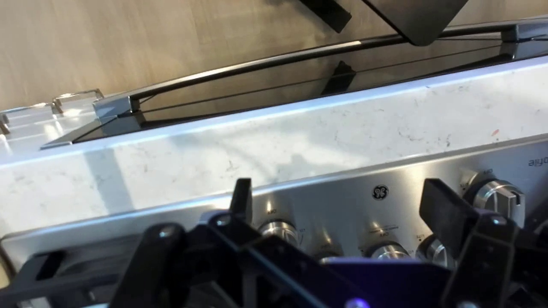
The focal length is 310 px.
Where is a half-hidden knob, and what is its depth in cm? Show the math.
Position in the image: (388, 250)
Opposite edges: (366, 251), (405, 249)
Size in the image = √((405 - 366)² + (251 - 249)²) = 39 px
True size ≈ 3.8 cm
Distance from the camera = focal length × true size / size in the image = 310 × 3.8 / 39 = 30.2 cm
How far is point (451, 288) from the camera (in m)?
0.074
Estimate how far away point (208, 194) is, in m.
0.311
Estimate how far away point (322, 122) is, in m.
0.297
